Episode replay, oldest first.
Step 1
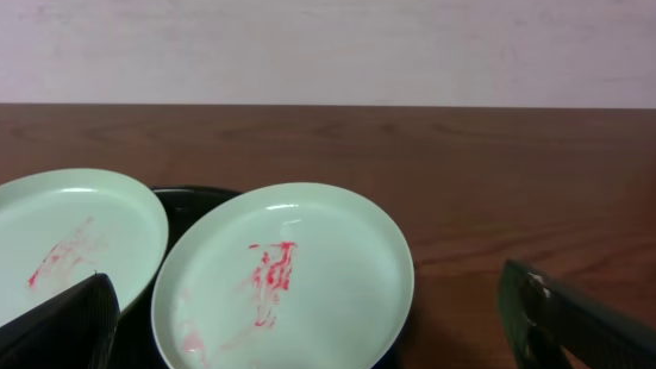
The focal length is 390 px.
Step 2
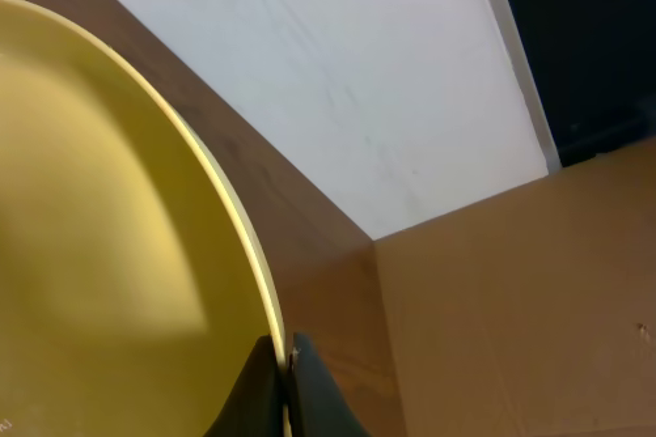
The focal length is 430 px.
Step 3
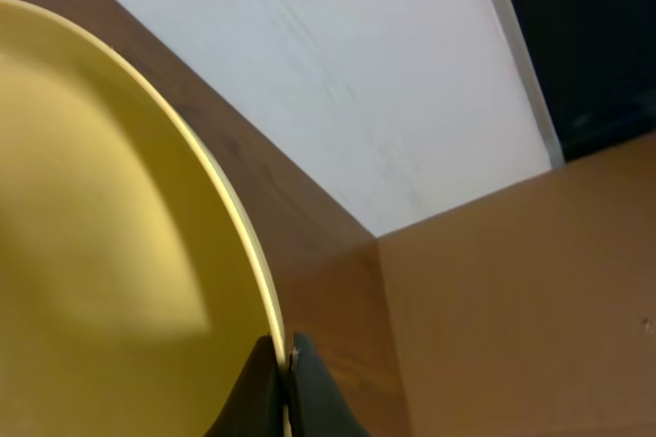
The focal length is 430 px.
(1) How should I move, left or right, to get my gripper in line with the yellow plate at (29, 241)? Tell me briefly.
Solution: Left!
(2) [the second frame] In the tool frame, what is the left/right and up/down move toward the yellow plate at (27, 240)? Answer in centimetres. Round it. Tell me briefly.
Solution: Shift 8 centimetres left and 1 centimetre up.
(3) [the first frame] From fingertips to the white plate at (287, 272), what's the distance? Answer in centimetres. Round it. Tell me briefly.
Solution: I estimate 20 centimetres.
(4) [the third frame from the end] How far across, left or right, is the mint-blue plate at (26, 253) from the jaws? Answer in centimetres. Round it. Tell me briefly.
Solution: 22 centimetres left, more or less.
